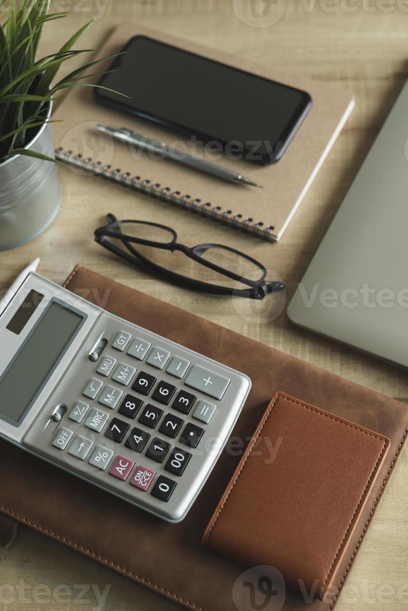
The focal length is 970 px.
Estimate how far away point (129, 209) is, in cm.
69.0
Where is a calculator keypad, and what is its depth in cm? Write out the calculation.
Location: (141, 418)
Endpoints: (123, 495), (164, 340)
Size in the image = sqrt((164 - 123)^2 + (495 - 340)^2) = 160 px
Actual size ≈ 9.6 cm
Distance from the camera = focal length * actual size / size in the image = 970 * 9.6 / 160 = 58.2 cm
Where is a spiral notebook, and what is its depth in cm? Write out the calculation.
Location: (193, 183)
Endpoints: (53, 128), (320, 166)
Size in the image = sqrt((320 - 53)^2 + (166 - 128)^2) = 270 px
Actual size ≈ 19.1 cm
Distance from the camera = focal length * actual size / size in the image = 970 * 19.1 / 270 = 68.6 cm
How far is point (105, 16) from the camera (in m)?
0.773
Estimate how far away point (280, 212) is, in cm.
67.1
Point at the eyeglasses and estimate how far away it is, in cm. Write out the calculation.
Location: (194, 253)
Endpoints: (97, 229), (282, 288)
Size in the image = sqrt((282 - 97)^2 + (288 - 229)^2) = 194 px
Actual size ≈ 13.3 cm
Distance from the camera = focal length * actual size / size in the image = 970 * 13.3 / 194 = 66.5 cm
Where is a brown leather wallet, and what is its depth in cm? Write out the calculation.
Location: (298, 494)
Endpoints: (268, 565), (332, 415)
Size in the image = sqrt((332 - 268)^2 + (565 - 415)^2) = 163 px
Actual size ≈ 9.4 cm
Distance from the camera = focal length * actual size / size in the image = 970 * 9.4 / 163 = 55.9 cm
